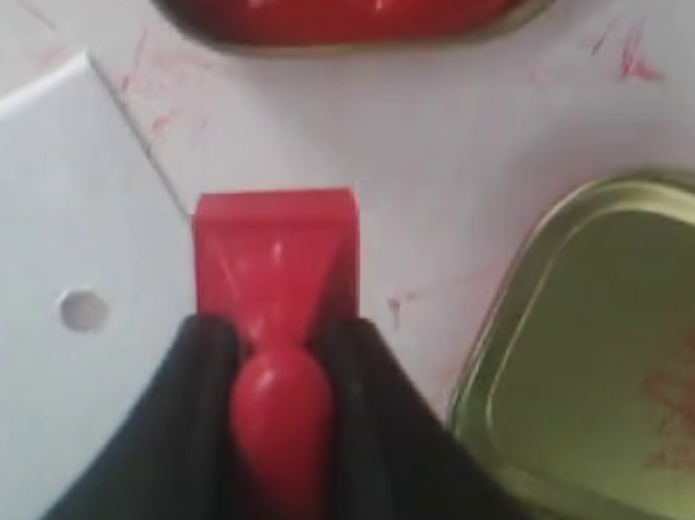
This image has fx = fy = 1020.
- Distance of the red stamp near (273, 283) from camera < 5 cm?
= Nope.
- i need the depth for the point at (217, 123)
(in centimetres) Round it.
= 21
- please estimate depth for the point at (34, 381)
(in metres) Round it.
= 0.22
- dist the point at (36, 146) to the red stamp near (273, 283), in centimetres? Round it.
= 11
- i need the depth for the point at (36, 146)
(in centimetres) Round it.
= 21
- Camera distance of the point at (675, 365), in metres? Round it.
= 0.23
